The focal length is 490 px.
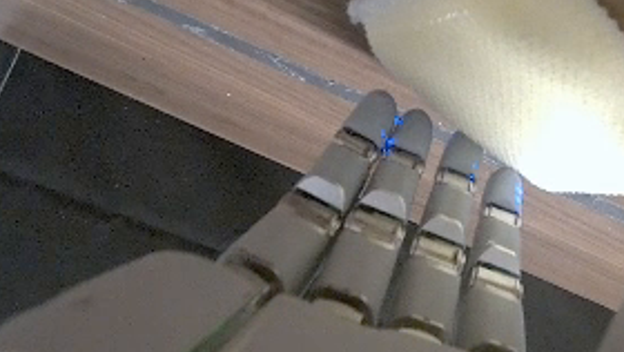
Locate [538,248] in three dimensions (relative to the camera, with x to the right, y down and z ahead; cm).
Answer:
(17.0, 5.0, 34.4)

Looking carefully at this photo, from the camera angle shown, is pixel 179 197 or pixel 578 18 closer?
pixel 578 18

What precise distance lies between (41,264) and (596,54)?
1.846 feet

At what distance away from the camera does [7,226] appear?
0.579 metres

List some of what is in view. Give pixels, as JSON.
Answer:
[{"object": "sponge", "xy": [540, 65]}]

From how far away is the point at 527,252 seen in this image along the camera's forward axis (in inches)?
14.64

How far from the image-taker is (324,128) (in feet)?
1.062

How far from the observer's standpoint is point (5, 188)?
0.588 metres

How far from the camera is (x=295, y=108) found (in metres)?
0.314

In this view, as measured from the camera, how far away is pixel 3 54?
0.618m

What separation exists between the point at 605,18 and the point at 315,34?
0.408ft

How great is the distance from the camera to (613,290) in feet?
1.165

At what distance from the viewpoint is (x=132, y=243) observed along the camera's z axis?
0.547 m

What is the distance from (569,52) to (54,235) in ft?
1.808

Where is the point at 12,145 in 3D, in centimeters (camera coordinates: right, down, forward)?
(-27.7, -2.3, 59.7)
